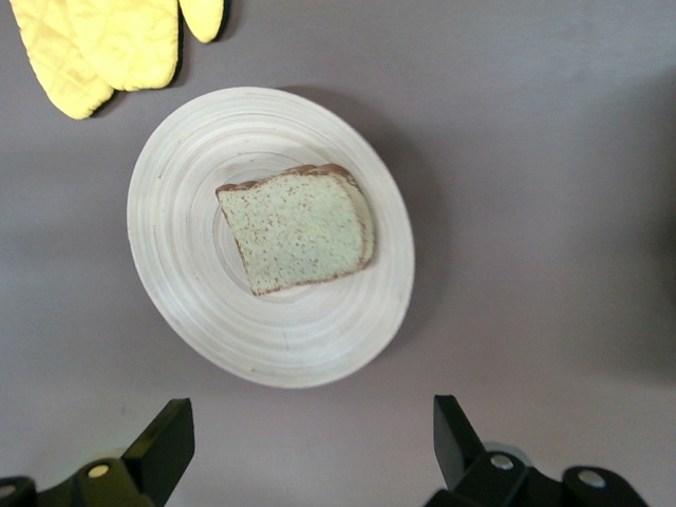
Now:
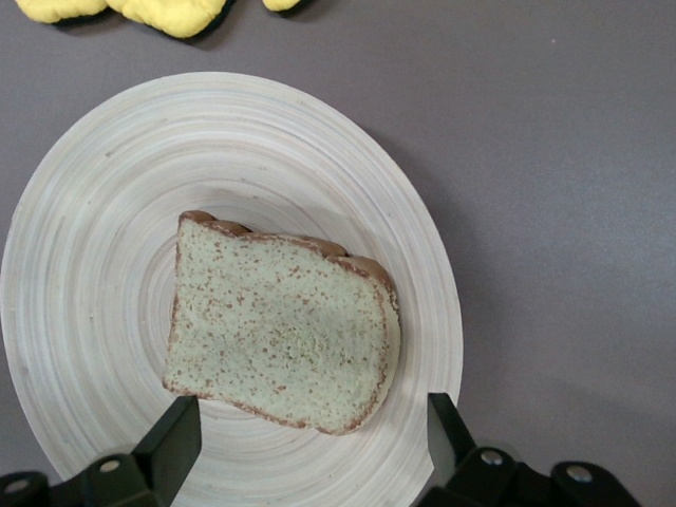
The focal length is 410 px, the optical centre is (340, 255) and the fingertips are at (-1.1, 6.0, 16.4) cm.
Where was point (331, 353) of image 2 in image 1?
[331, 227]
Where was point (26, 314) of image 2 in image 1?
[162, 290]
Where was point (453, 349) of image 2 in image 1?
[394, 191]
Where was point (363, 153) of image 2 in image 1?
[294, 105]
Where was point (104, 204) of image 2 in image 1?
[171, 207]
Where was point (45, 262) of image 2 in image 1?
[157, 256]
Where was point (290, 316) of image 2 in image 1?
[301, 217]
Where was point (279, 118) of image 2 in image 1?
[240, 108]
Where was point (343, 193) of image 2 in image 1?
[296, 133]
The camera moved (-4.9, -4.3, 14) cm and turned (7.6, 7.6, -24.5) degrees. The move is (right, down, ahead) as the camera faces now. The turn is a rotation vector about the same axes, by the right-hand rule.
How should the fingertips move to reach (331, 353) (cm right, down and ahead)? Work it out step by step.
In image 1: (331, 227)
Lens distortion: small
With the camera's turn undone = (331, 227) rotated by (-7.6, -7.6, 24.5) degrees = (279, 267)
Disparity in y = 267 - 353 = -86 px
Pixels from centre = 267 - 255 = 12 px
Depth = (focal length * move down - pixels from centre * move ahead) / disparity = (410 * (-4.3) - 12 * 14) / (-86) = (-1763 - 168) / (-86) = -1931 / (-86) = 22.5 cm
Right of the camera = (x - centre x) * depth / focal length = (331 - 340) * 22.5 / 410 = -0.5 cm
Down from the camera = (y - centre y) * depth / focal length = (353 - 255) * 22.5 / 410 = 5.4 cm
From the fingertips = (right, down, depth) - fingertips = (-0.5, 5.4, 22.5) - (-1.1, 6.0, 16.4) = (0.6, -0.6, 6.1) cm
If I closed now, would that point be between the fingertips? no
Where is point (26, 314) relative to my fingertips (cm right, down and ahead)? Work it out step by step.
In image 1: (162, 290)
Lens distortion: small
With the camera's turn undone = (162, 290) rotated by (-7.6, -7.6, 24.5) degrees = (82, 252)
Disparity in y = 252 - 314 = -62 px
Pixels from centre = 252 - 255 = -3 px
Depth = (focal length * move down - pixels from centre * move ahead) / disparity = (410 * (-4.3) - (-3) * 14) / (-62) = (-1763 - (-42)) / (-62) = -1721 / (-62) = 27.8 cm
Right of the camera: about -21.6 cm
Down from the camera: about 4.0 cm
From the fingertips = (right, down, depth) - fingertips = (-21.6, 4.0, 27.8) - (-1.1, 6.0, 16.4) = (-20.5, -2.0, 11.4) cm
If I closed now, would that point be between the fingertips? no
